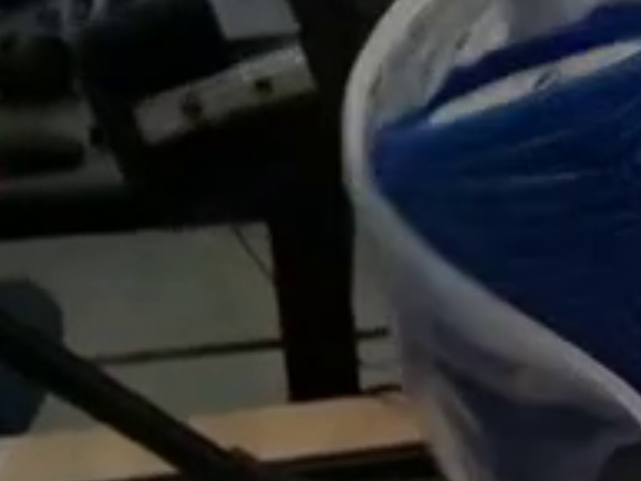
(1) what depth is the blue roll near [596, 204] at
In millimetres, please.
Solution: 122 millimetres
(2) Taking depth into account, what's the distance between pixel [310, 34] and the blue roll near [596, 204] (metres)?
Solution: 0.189 metres
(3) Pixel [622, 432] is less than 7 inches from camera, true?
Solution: yep
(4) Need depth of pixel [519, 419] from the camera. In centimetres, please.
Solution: 12.1 centimetres
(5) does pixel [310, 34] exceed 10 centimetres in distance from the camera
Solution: yep
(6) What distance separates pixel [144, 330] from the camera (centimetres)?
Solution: 317.1 centimetres
